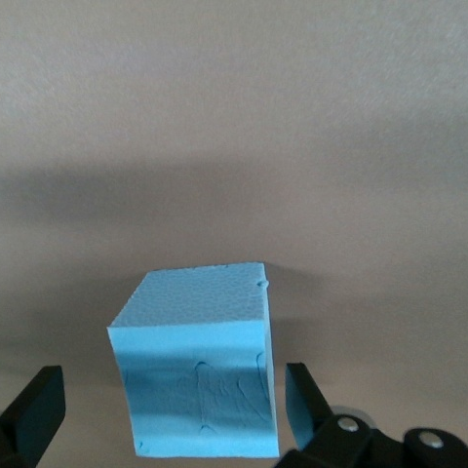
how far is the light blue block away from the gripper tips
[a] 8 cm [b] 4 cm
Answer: b
